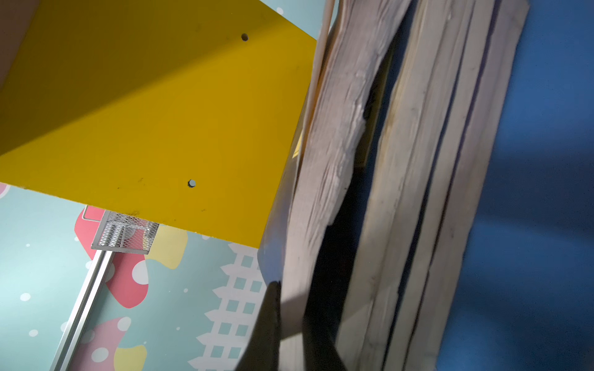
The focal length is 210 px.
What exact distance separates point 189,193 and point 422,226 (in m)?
0.166

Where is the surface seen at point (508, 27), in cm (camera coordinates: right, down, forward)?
(10.3, -6.7, 9.8)

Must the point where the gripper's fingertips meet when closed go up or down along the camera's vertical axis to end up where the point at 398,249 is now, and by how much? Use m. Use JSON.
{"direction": "up", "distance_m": 0.024}

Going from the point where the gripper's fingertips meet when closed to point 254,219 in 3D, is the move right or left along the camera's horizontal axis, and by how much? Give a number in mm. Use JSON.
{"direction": "left", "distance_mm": 36}

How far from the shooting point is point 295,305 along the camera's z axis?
75 mm

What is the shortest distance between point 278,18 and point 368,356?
0.788 feet

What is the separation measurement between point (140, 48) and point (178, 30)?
0.102 ft

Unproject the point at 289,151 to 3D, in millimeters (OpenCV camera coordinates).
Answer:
(-3, -27, 206)

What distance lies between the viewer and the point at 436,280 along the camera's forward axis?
0.091m

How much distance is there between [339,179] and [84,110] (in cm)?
18.5

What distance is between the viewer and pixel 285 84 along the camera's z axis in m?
0.201

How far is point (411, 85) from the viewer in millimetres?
81

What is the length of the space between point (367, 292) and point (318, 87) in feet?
0.249

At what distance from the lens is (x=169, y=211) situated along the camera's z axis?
17.0 cm

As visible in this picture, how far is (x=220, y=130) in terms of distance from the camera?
181 millimetres

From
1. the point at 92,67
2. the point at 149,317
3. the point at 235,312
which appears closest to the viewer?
the point at 92,67

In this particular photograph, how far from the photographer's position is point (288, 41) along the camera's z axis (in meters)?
0.200

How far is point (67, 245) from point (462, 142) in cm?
70.0

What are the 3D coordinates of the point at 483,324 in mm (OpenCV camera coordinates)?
(79, 55, 85)

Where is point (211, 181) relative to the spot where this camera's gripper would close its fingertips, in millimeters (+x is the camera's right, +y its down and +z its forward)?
(-71, -49, 86)

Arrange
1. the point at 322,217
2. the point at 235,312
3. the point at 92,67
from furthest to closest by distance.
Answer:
the point at 235,312, the point at 92,67, the point at 322,217

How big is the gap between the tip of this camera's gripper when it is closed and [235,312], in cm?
61.2

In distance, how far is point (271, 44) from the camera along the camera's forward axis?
19.4 cm

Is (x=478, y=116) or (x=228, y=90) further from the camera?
(x=228, y=90)

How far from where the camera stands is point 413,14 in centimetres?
8.3

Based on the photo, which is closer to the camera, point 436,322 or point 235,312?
point 436,322
